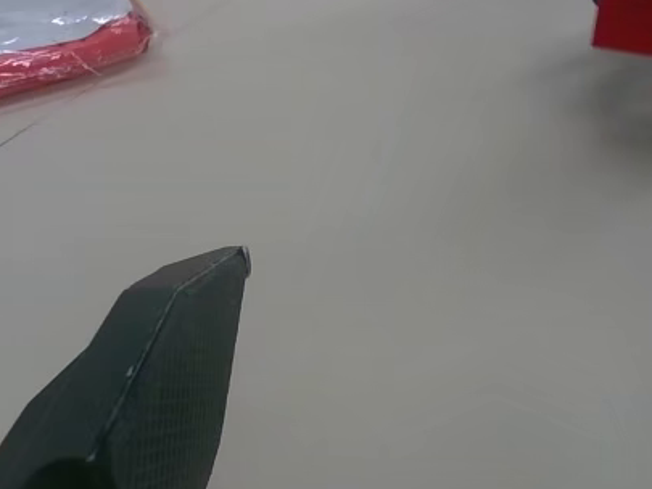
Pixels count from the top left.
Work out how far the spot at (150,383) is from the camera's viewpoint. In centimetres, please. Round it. 7 centimetres or so.
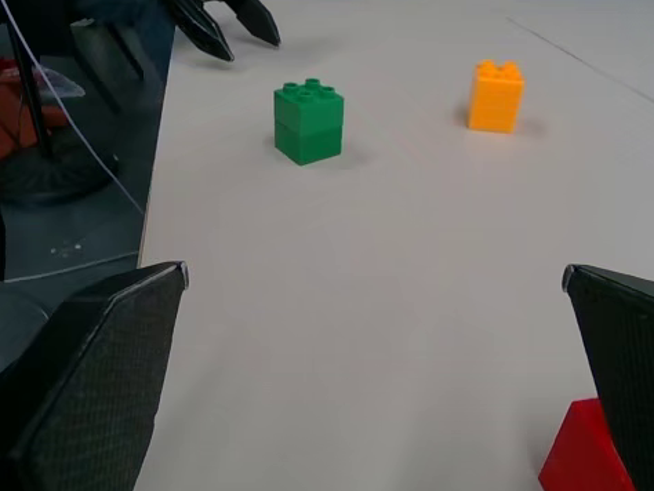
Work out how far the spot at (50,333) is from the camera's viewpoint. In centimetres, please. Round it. 7 centimetres or so.
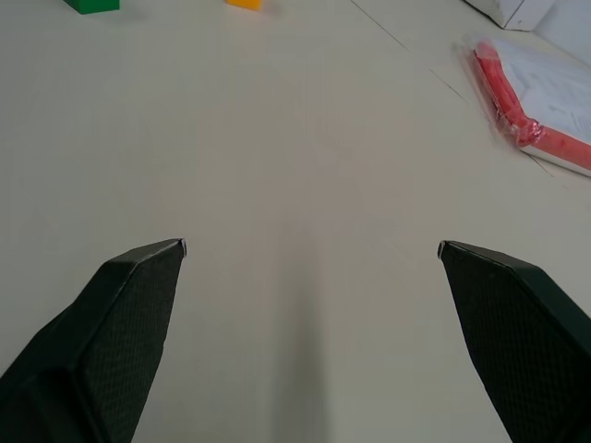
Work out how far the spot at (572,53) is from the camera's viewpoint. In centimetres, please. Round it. 63 centimetres or so.
